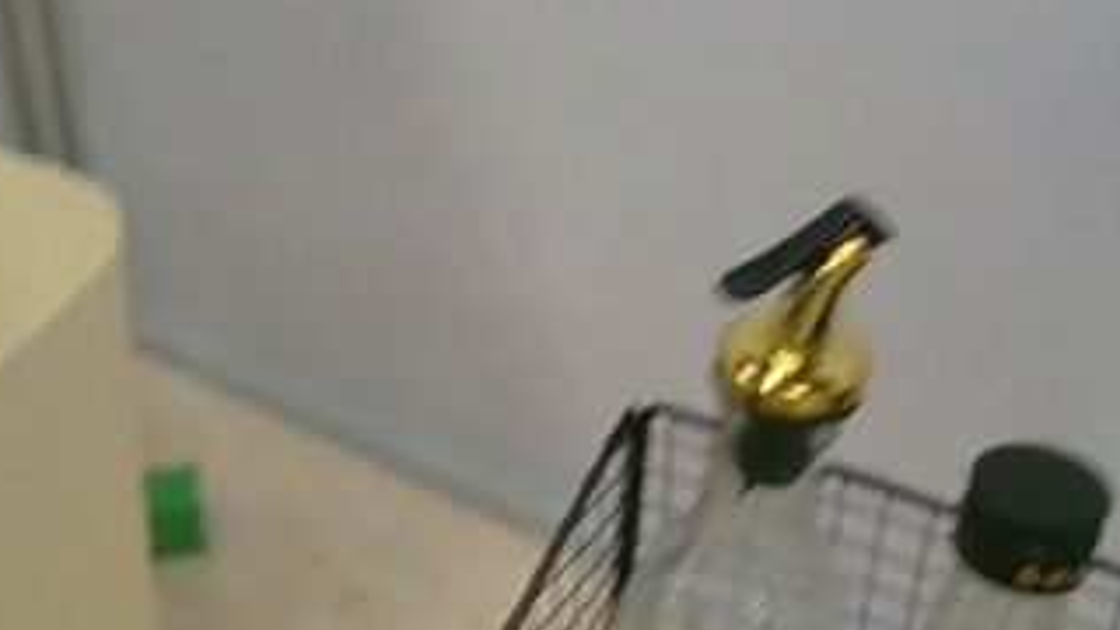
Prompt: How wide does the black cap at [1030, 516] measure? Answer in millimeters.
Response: 29 mm

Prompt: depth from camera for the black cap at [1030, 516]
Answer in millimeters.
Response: 328 mm

